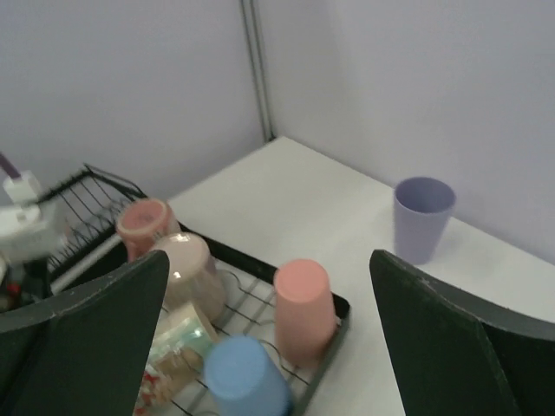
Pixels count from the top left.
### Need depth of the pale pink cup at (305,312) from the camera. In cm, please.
37.1 cm

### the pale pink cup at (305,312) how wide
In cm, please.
6.9 cm

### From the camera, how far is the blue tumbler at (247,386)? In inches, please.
11.8 in

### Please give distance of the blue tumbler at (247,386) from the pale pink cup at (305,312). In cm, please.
10.1 cm

